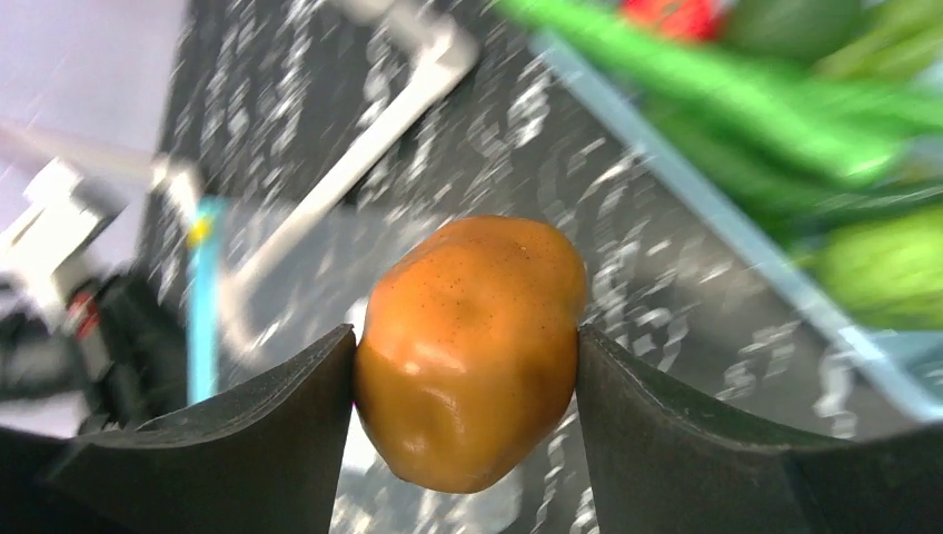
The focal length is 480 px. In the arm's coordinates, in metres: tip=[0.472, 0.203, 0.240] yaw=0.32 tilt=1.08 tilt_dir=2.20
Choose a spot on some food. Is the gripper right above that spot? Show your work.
Food: pixel (466, 350)
Spot straight below the gripper: (466, 333)
Offset right in the image: about 0.016 m
Offset up in the image: about -0.004 m
Image right, in the arm's axes = (cos(yaw), sin(yaw)) = (cos(0.32), sin(0.32)) = (0.949, 0.315)
Image up, in the arm's axes = (-sin(yaw), cos(yaw)) = (-0.315, 0.949)
Move = offset right * image right + offset up * image up = 0.016 * (0.949, 0.315) + (-0.004) * (-0.315, 0.949) = (0.016, 0.001) m
New position = tip + move = (0.472, 0.203) + (0.016, 0.001) = (0.488, 0.204) m
Length of the move = sqrt(0.016^2 + 0.001^2) = 0.016 m
Lined up (within 0.02 m)? 0.016 < 0.02, so yes
